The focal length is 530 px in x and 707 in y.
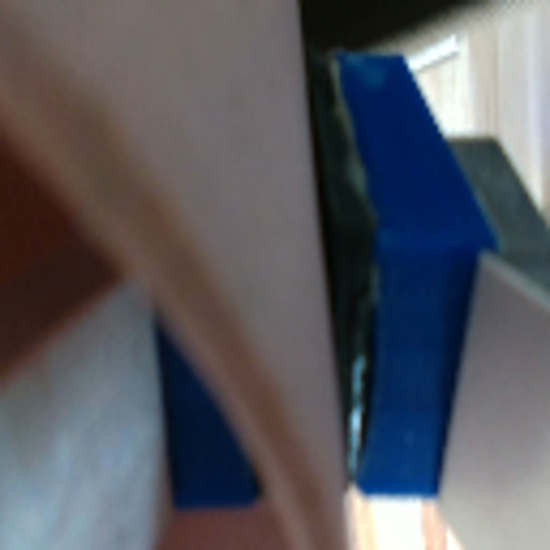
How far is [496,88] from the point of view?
0.600 m

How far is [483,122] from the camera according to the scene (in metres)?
0.611

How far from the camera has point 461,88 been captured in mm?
600

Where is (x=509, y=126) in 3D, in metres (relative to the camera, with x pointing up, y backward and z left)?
(0.126, -0.612, -0.267)

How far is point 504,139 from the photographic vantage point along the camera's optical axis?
0.617m

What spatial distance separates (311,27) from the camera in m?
0.576

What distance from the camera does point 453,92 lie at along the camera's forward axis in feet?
1.974

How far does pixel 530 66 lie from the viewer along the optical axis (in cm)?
59.3

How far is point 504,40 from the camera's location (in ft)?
1.920

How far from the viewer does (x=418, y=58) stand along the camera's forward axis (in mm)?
590
